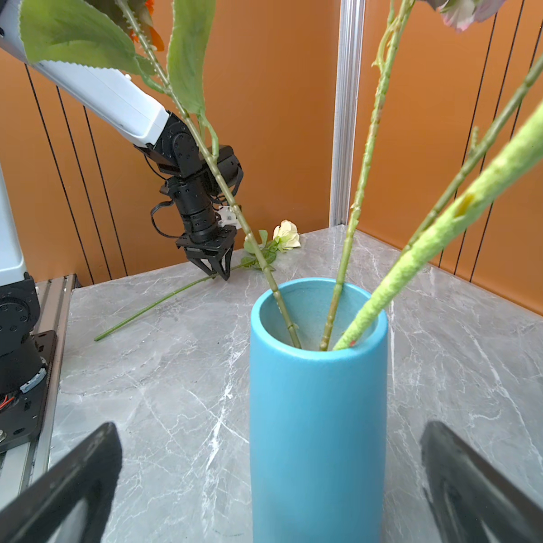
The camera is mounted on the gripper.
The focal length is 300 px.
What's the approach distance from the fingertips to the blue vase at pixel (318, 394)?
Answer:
3.5 cm
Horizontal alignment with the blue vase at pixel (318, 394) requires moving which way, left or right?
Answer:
Right
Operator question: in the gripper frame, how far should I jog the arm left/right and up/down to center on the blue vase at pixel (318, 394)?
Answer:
Right: 2.3 cm / down: 2.3 cm
